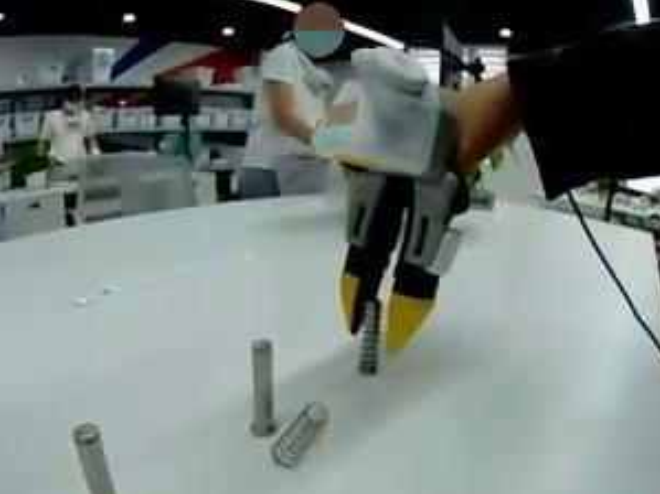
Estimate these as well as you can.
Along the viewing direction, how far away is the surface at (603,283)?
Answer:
69.8 cm.
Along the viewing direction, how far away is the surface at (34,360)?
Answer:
34.4 cm.
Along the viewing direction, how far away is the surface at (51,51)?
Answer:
456.0 cm.
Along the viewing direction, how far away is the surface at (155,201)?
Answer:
263.4 cm.
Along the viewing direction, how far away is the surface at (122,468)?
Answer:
22.1 cm.
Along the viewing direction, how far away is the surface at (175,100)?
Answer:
400.1 cm.
